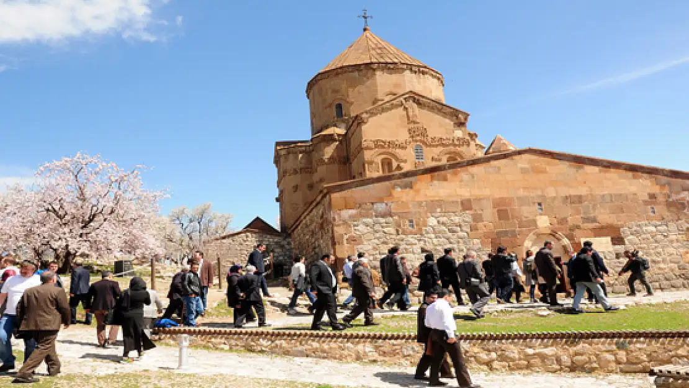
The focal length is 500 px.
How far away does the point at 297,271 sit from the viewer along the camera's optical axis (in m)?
12.9

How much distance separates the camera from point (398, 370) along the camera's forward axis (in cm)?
855

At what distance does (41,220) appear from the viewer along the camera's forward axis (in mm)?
22531

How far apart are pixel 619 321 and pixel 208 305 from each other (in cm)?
993

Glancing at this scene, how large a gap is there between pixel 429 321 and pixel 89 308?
21.7 ft

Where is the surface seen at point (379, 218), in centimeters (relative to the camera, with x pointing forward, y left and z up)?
(1680, -117, -83)

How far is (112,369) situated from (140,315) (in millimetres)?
976

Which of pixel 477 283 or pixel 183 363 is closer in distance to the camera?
pixel 183 363

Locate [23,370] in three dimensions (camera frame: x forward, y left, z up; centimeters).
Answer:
(664, 425, -233)

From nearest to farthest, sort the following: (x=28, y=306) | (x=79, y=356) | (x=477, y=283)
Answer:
(x=28, y=306) < (x=79, y=356) < (x=477, y=283)

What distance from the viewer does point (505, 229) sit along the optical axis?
675 inches

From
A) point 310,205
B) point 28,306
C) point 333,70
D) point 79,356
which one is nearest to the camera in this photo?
point 28,306

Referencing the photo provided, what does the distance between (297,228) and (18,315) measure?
18.1m

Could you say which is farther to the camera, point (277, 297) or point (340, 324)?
point (277, 297)

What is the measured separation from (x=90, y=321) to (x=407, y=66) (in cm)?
2197

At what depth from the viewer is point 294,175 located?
98.6 feet

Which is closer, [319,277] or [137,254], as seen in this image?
[319,277]

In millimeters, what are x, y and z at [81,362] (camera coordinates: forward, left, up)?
(8023, 4206, -2702)

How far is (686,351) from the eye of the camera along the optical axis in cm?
816

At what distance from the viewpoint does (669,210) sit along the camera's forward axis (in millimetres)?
17875

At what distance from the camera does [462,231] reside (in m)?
17.0

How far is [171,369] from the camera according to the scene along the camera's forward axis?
7902 mm

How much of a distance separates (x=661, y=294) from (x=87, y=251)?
21991mm
